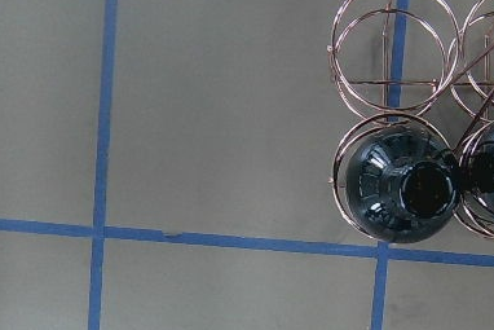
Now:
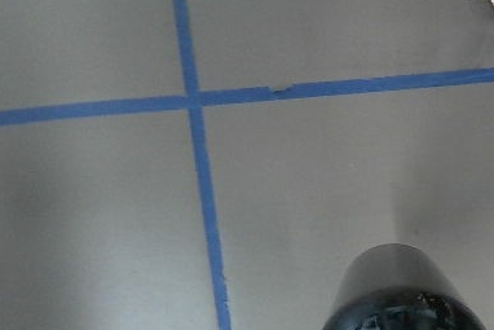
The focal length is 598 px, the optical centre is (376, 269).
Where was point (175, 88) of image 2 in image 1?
[85, 220]
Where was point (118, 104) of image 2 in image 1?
[35, 224]
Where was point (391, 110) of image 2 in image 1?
[260, 265]
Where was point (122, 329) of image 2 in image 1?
out of view
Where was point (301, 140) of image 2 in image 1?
[182, 277]
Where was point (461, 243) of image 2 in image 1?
out of view
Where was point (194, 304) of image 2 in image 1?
out of view
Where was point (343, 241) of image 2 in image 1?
out of view
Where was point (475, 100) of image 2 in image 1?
[331, 268]
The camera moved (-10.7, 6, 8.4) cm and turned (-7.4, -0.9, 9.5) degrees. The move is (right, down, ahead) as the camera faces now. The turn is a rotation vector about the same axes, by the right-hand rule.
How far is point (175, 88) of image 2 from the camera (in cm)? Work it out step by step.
Match in image 1: (85, 220)
Lens distortion: small
With the camera's turn undone = (85, 220) rotated by (7.4, 0.9, -9.5) degrees = (82, 191)
Shift in y = 191 − 88 = 103 px
Pixels from centre = 191 − 269 = -78 px
Depth = (focal length × move down − pixels from centre × move ahead) / shift = (598 × 6 − (-78) × 8.4) / 103 = (3588 − (-655.2)) / 103 = 4243.2 / 103 = 41.2 cm
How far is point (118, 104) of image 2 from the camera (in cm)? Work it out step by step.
Match in image 1: (35, 224)
Lens distortion: small
With the camera's turn undone = (35, 224) rotated by (7.4, 0.9, -9.5) degrees = (34, 203)
Shift in y = 203 − 104 = 99 px
Pixels from centre = 203 − 269 = -66 px
Depth = (focal length × move down − pixels from centre × move ahead) / shift = (598 × 6 − (-66) × 8.4) / 99 = (3588 − (-554.4)) / 99 = 4142.4 / 99 = 41.8 cm
